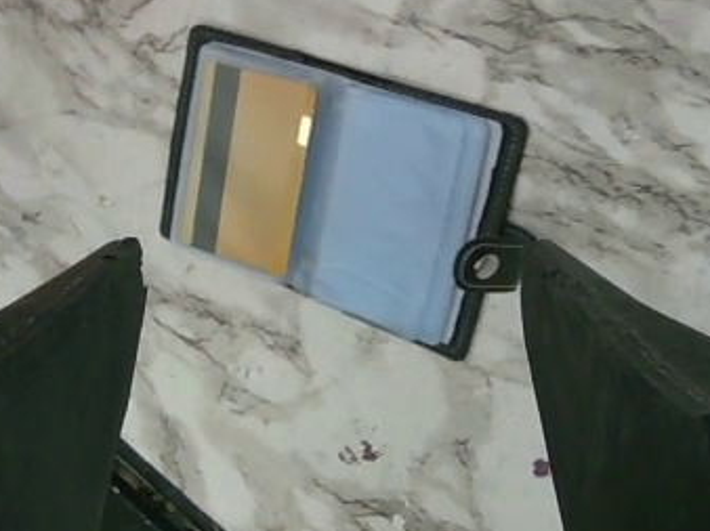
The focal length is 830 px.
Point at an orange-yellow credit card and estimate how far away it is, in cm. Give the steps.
Location: (255, 116)
Edges: (229, 259), (261, 72)
Size in pixels = √((261 - 229)² + (259 - 72)²) = 190 px
Actual size ≈ 8.5 cm
Depth = focal length · actual size / size in pixels = 830 · 8.5 / 190 = 37.1 cm
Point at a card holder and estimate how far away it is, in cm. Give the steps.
Location: (351, 185)
Edges: (312, 294), (377, 77)
Size in pixels = √((377 - 312)² + (294 - 77)²) = 227 px
Actual size ≈ 9.8 cm
Depth = focal length · actual size / size in pixels = 830 · 9.8 / 227 = 35.8 cm
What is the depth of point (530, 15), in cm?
30.9
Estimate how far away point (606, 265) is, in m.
0.31
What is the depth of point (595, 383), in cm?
10.0
